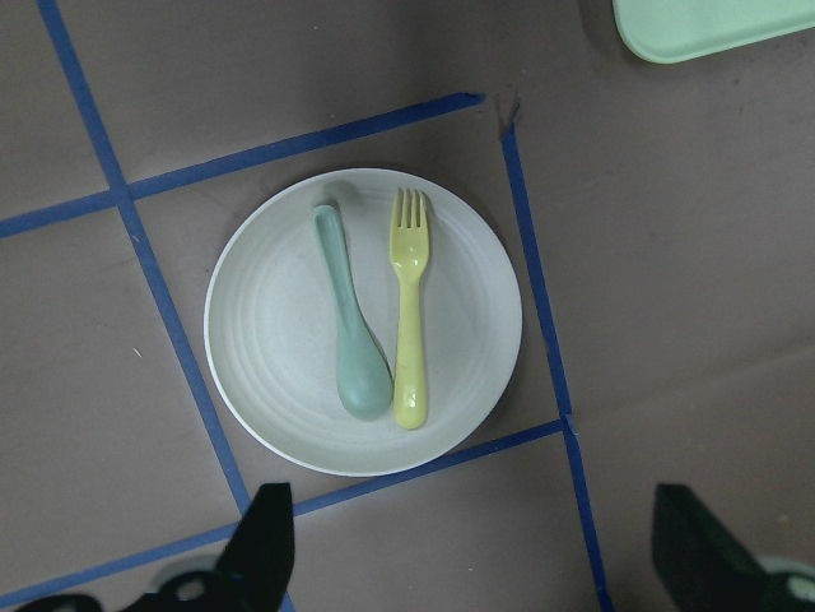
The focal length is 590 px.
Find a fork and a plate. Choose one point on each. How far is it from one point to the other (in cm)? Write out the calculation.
Fork: pixel (409, 217), depth ≈ 34.5 cm
Plate: pixel (270, 328), depth ≈ 34.5 cm
Difference in the image plane ≈ 10.4 cm
Depth difference = 34.5 - 34.5 = 0.0 cm
Straight-line distance = √(difference in the image plane² + depth difference²) = √(10.4² + 0.0²) = 10.4 cm
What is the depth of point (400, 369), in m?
0.363
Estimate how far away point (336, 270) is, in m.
0.347
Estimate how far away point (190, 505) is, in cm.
36.4
